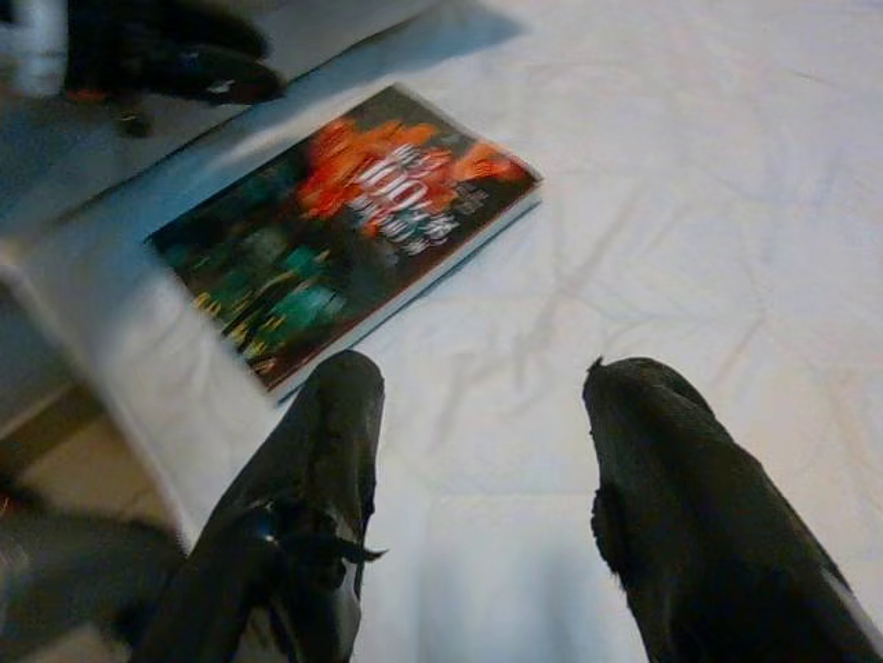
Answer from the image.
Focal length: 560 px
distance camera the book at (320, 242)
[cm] 32.4 cm.
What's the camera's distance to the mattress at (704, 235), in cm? 32.2 cm.
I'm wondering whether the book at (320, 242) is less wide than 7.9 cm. No.
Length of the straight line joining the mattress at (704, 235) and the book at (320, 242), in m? 0.222 m.
